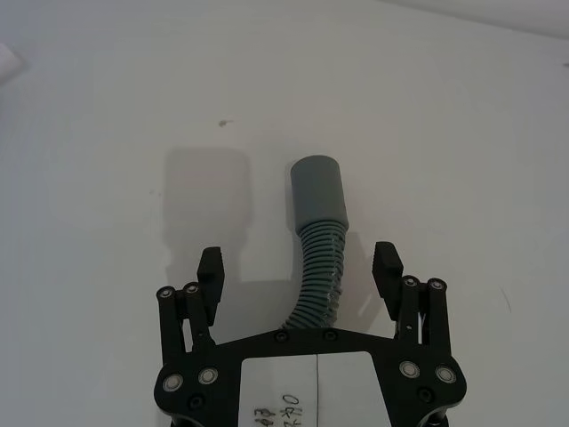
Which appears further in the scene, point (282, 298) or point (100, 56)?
point (100, 56)

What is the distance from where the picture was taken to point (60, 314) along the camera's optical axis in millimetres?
158

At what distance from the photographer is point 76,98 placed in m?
0.203

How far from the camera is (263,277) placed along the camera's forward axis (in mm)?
172

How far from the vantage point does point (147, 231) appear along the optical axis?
0.576 ft

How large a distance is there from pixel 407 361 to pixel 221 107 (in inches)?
6.55

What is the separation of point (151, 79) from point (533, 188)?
0.237 meters

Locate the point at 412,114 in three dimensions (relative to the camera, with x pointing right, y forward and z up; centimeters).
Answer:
(7.8, 21.7, 6.2)

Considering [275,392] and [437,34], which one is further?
[437,34]

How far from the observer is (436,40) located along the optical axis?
0.244 meters

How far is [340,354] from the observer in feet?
0.356

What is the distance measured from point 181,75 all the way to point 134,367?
6.51 inches

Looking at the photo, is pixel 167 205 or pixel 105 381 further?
pixel 167 205

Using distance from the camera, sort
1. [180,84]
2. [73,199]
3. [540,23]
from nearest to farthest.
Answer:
1. [73,199]
2. [180,84]
3. [540,23]

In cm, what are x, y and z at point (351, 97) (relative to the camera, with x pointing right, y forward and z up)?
(4.1, 21.8, 7.3)

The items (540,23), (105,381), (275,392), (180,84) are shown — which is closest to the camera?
(275,392)

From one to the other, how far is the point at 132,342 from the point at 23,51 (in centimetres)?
19.2

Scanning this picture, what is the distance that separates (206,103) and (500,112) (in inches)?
7.34

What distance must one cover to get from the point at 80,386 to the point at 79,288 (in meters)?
0.042

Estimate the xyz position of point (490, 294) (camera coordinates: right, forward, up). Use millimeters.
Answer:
(104, 176, -41)

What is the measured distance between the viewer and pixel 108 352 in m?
0.153

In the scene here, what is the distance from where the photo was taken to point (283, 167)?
0.195 m

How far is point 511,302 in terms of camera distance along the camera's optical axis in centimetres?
17.6
